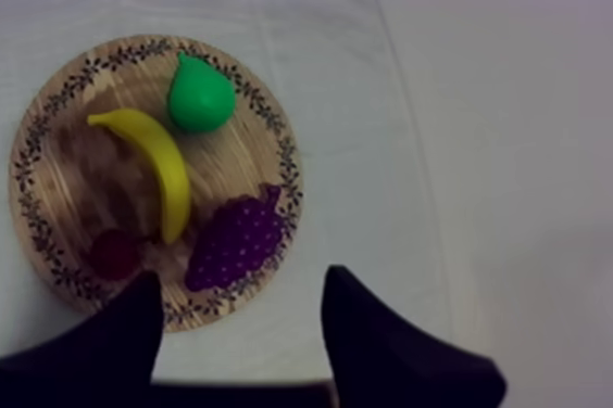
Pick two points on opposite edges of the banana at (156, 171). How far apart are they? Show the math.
Real span ≈ 12.8 cm
Opposite edges: (116, 109), (187, 220)
Span in the image = √((187 − 116)² + (220 − 109)²) = 132 px
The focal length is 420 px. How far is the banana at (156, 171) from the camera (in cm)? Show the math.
Distance = focal length × real span / span in the image = 420 × 12.8 / 132 = 40.7 cm
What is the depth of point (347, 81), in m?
0.511
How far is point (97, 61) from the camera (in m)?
0.390
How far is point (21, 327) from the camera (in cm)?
35.2
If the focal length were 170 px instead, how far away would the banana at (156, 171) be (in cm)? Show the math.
Distance = focal length × real span / span in the image = 170 × 12.8 / 132 = 16.5 cm
